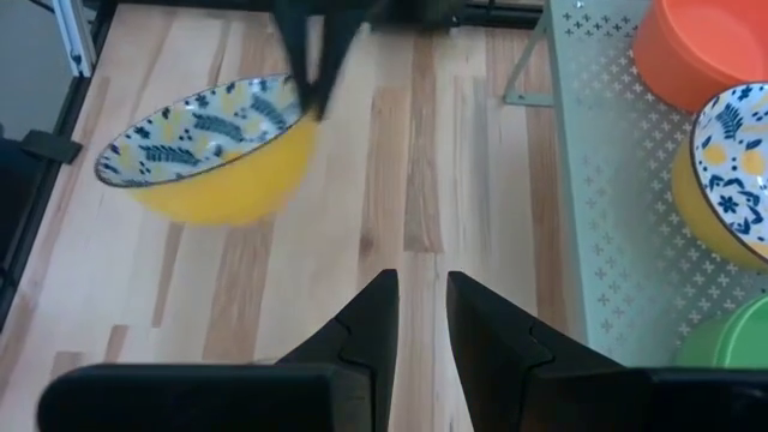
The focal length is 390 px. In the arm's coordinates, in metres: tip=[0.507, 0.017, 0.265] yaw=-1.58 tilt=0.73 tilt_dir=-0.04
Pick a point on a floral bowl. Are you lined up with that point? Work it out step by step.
Floral bowl: at (721, 160)
Spot straight below the gripper: (388, 345)
Offset right in the picture: about 0.219 m
Offset up in the picture: about 0.110 m
Picture right, in the arm's axes = (cos(yaw), sin(yaw)) = (cos(-1.58), sin(-1.58)) = (-0.009, -1.000)
Picture up, in the arm's axes = (-sin(yaw), cos(yaw)) = (1.000, -0.009)
Move = offset right * picture right + offset up * picture up = 0.219 * (-0.009, -1.000) + 0.110 * (1.000, -0.009) = (0.108, -0.220) m
New position = tip + move = (0.507, 0.017) + (0.108, -0.220) = (0.615, -0.203) m
Distance to move = sqrt(0.108^2 + (-0.220)^2) = 0.245 m
Lined up (within 0.02 m)? 0.245 >= 0.02, so no
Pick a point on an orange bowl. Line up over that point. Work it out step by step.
Orange bowl: at (700, 48)
Spot straight below the gripper: (388, 345)
Offset right in the picture: about 0.193 m
Offset up in the picture: about 0.171 m
Picture right, in the arm's axes = (cos(yaw), sin(yaw)) = (cos(-1.58), sin(-1.58)) = (-0.009, -1.000)
Picture up, in the arm's axes = (-sin(yaw), cos(yaw)) = (1.000, -0.009)
Move = offset right * picture right + offset up * picture up = 0.193 * (-0.009, -1.000) + 0.171 * (1.000, -0.009) = (0.169, -0.195) m
New position = tip + move = (0.507, 0.017) + (0.169, -0.195) = (0.676, -0.178) m
Distance to move = sqrt(0.169^2 + (-0.195)^2) = 0.258 m
Already lined up (within 0.02 m)? 0.258 >= 0.02, so no
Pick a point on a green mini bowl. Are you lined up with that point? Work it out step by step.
Green mini bowl: at (726, 343)
Spot straight below the gripper: (388, 345)
Offset right in the picture: about 0.165 m
Offset up in the picture: about -0.009 m
Picture right, in the arm's axes = (cos(yaw), sin(yaw)) = (cos(-1.58), sin(-1.58)) = (-0.009, -1.000)
Picture up, in the arm's axes = (-sin(yaw), cos(yaw)) = (1.000, -0.009)
Move = offset right * picture right + offset up * picture up = 0.165 * (-0.009, -1.000) + (-0.009) * (1.000, -0.009) = (-0.010, -0.165) m
New position = tip + move = (0.507, 0.017) + (-0.010, -0.165) = (0.497, -0.148) m
Distance to move = sqrt((-0.010)^2 + (-0.165)^2) = 0.165 m
Lined up (within 0.02 m)? 0.165 >= 0.02, so no
